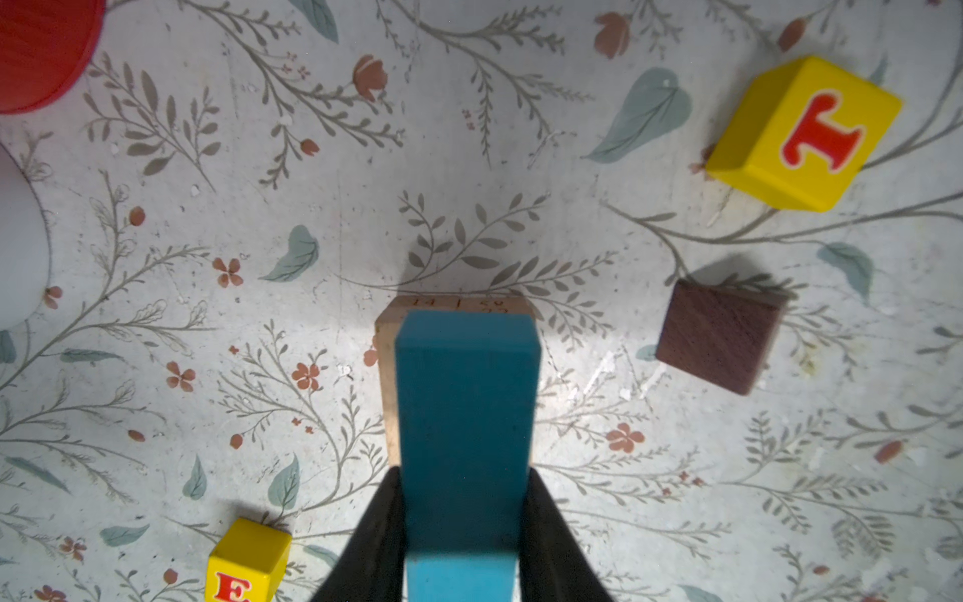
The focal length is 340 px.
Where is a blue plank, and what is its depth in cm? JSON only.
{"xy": [466, 358], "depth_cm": 6.7}
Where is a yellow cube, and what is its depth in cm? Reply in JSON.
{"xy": [814, 118], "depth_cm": 9.0}
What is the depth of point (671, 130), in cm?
11.0
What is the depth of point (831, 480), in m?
0.14
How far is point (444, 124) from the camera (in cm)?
11.4
